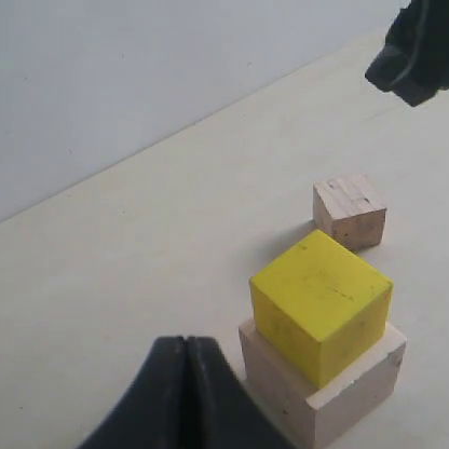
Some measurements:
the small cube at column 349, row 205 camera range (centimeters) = 47.2
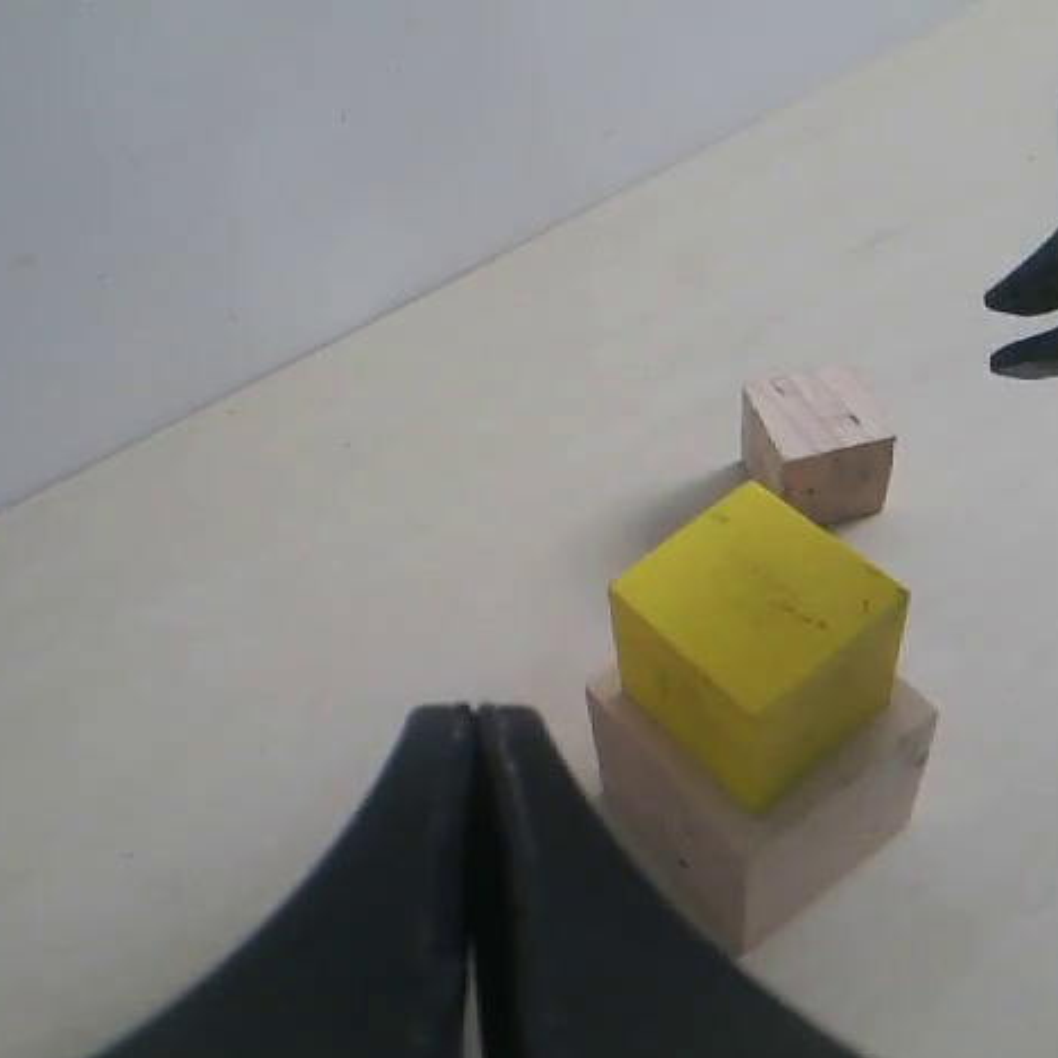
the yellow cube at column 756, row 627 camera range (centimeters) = 30.9
